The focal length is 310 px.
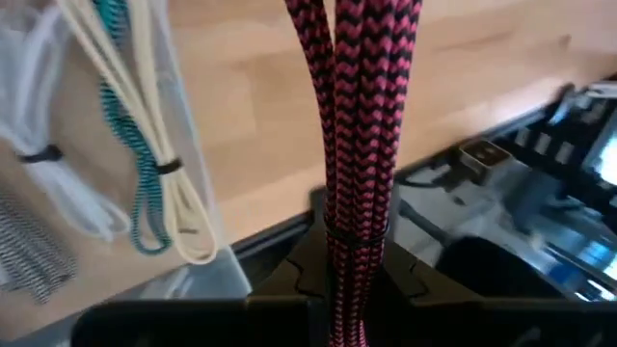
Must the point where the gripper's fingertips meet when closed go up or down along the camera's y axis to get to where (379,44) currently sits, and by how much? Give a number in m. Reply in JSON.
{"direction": "up", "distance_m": 0.042}

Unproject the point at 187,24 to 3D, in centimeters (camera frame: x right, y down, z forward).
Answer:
(-6.3, -7.8, 15.8)

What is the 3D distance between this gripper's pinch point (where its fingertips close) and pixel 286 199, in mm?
151

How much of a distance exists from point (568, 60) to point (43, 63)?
52.9 cm

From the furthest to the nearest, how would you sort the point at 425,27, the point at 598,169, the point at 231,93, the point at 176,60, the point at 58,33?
the point at 598,169 > the point at 425,27 > the point at 231,93 > the point at 176,60 > the point at 58,33

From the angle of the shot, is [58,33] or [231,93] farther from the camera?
[231,93]

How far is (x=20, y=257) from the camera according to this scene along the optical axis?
166mm

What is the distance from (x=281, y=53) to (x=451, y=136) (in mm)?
232

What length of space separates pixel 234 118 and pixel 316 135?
0.068 m

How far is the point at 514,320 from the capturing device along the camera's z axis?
35 mm

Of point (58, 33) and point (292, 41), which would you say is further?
point (292, 41)

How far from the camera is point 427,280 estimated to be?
0.213 feet

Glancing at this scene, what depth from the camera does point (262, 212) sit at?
25.2cm

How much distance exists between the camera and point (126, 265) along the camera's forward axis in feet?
0.667

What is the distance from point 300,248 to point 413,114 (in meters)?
0.241

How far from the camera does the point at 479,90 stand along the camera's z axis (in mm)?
326

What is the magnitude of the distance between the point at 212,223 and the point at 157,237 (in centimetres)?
4.1

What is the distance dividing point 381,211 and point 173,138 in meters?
0.152

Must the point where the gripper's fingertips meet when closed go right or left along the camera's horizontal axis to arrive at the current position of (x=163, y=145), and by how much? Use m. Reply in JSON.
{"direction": "left", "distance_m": 0.082}

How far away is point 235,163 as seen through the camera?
0.705 feet

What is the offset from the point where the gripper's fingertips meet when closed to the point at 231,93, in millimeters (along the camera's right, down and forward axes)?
(-58, -70, 79)

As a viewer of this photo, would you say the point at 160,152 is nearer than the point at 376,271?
No

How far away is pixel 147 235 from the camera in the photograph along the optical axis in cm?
19.6

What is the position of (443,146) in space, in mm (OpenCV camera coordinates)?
(147, -34, 345)

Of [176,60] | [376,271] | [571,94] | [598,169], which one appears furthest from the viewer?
[598,169]

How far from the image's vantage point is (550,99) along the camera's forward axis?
1.416 feet

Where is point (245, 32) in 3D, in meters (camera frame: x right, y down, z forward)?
(-0.037, -0.081, 0.174)
